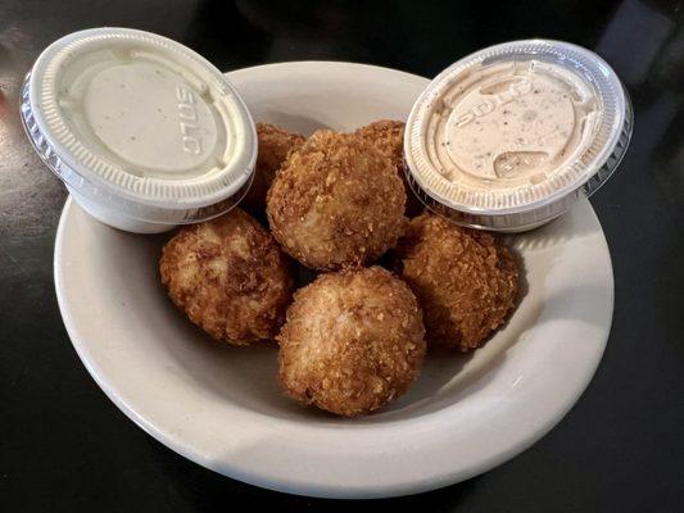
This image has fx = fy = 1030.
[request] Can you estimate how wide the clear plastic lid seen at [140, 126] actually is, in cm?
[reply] approx. 7.1 cm
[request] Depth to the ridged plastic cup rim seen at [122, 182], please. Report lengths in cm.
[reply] approx. 28.5 cm
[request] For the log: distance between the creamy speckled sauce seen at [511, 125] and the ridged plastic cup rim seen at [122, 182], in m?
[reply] approx. 0.118 m
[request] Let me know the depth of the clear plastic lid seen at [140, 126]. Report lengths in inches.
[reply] approx. 11.8 in
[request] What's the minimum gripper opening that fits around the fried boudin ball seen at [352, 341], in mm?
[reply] approx. 44 mm
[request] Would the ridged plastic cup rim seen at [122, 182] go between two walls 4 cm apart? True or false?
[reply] false
